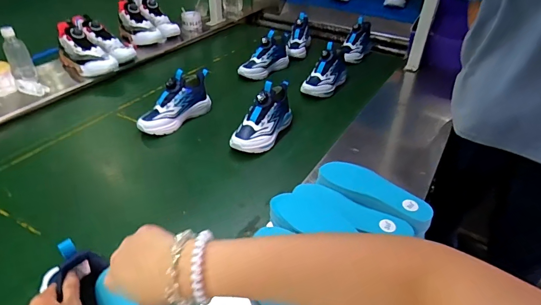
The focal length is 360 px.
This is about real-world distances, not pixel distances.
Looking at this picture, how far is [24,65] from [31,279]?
72.1 cm

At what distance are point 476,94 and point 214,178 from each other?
0.605 meters

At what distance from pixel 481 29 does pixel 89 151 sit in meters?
0.927

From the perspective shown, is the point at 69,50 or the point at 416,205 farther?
the point at 69,50

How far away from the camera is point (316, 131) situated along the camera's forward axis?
941 mm

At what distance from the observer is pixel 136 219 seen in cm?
71.6

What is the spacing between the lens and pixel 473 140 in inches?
32.24

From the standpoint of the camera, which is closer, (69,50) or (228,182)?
(228,182)

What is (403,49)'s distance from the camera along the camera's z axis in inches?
54.61

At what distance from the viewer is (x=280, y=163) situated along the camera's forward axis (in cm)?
85.2

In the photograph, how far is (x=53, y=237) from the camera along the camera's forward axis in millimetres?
675

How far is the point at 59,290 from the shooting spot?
457 mm

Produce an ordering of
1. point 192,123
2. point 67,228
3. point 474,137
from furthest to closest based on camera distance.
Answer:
point 192,123
point 474,137
point 67,228

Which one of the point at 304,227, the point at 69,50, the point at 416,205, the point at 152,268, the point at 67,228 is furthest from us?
the point at 69,50

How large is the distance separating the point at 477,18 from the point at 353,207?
0.501 metres

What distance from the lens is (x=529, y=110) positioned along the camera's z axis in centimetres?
71.0

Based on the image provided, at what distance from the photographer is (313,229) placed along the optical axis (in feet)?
1.802

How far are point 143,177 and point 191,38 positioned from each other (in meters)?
0.849

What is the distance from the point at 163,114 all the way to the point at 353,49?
728 millimetres

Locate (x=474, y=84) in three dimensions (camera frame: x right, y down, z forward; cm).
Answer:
(44.4, -14.7, 78.9)

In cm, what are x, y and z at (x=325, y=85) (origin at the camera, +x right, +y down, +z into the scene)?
(16.4, -20.0, 109.1)

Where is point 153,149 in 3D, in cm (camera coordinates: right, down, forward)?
(-29.1, -0.8, 89.7)

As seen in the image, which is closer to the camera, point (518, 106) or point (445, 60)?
point (518, 106)
